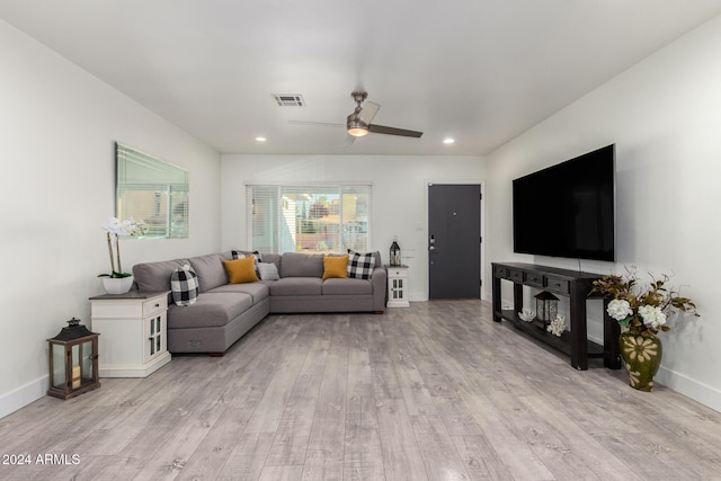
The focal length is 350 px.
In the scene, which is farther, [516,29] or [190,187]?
[190,187]

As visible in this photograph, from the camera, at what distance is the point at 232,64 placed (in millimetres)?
2740

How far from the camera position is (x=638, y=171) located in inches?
112

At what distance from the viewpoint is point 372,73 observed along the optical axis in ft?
9.49

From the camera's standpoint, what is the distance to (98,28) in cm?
227

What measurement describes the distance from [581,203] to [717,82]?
3.86 feet

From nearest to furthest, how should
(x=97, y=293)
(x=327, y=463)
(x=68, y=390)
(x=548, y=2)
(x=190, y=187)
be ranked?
(x=327, y=463) < (x=548, y=2) < (x=68, y=390) < (x=97, y=293) < (x=190, y=187)

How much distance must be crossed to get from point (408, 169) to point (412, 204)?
0.60 metres

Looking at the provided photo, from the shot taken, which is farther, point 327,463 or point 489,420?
point 489,420

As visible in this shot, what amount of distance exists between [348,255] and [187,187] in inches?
97.0

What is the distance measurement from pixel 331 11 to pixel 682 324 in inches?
126

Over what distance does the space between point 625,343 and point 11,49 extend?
15.4 ft

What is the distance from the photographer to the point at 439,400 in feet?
7.70

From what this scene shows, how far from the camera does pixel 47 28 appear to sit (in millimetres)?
2270

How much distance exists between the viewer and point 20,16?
2.14 m

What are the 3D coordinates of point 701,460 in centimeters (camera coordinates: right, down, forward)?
(169, 109, 171)

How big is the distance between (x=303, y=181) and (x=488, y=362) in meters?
4.03

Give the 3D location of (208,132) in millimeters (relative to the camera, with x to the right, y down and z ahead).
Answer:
(-2006, -1432, 4578)

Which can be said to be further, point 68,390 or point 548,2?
point 68,390

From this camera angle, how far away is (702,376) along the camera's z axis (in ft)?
7.61

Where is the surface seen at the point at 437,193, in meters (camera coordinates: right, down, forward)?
(1.32, -0.81, 5.91)

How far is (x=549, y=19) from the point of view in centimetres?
218

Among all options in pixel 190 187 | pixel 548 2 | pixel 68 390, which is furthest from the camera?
pixel 190 187
